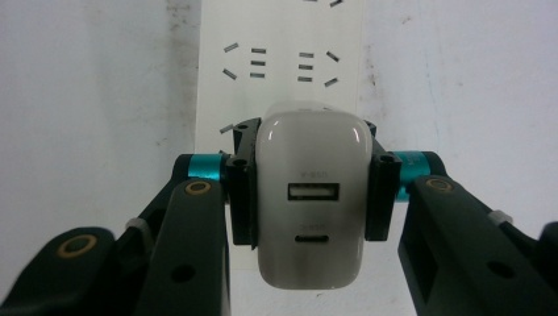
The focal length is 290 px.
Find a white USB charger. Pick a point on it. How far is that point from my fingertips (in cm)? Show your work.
Where the fingertips would meet: pixel (301, 174), depth: about 11.2 cm
White USB charger: pixel (311, 203), depth: about 8.4 cm
Ahead = object depth - fingertip depth = 8.4 - 11.2 = -2.8 cm
Right of the fingertips: about 0.1 cm
Down from the fingertips: about 0.7 cm
Distance = sqrt(ahead^2 + right^2 + down^2) = sqrt((-2.8)^2 + 0.1^2 + 0.7^2) = 2.9 cm
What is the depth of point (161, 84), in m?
0.174
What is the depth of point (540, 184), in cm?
20.2
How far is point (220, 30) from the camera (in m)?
0.147
